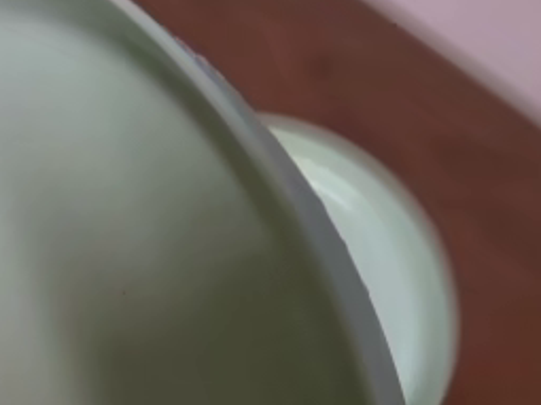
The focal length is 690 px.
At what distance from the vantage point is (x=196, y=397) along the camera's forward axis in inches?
4.64

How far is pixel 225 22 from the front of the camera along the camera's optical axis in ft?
1.479

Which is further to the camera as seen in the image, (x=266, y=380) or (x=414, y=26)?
(x=414, y=26)

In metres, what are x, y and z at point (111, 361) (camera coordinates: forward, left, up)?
(0.130, 0.028, -0.029)

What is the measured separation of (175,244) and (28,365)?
4.7cm

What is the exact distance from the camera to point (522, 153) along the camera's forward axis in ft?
1.713

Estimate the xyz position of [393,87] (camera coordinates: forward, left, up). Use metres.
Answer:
(0.493, -0.089, 0.081)

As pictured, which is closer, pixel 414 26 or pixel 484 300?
pixel 484 300

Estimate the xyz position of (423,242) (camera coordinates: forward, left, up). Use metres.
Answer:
(0.422, -0.096, -0.025)

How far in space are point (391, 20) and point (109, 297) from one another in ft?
1.480

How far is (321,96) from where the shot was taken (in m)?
0.455

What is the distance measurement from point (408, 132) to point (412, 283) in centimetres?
12.3

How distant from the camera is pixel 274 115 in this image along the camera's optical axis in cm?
42.8

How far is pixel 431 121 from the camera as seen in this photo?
1.613ft

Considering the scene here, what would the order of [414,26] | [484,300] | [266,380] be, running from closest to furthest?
1. [266,380]
2. [484,300]
3. [414,26]

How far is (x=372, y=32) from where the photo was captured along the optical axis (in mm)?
514

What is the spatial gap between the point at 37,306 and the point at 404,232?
0.304 meters

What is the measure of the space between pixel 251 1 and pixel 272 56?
45 millimetres

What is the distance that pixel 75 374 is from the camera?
5.35 inches

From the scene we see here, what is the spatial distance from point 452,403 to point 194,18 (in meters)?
0.276

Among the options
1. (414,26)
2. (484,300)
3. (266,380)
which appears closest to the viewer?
(266,380)

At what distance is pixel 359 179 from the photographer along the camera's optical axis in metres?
0.425
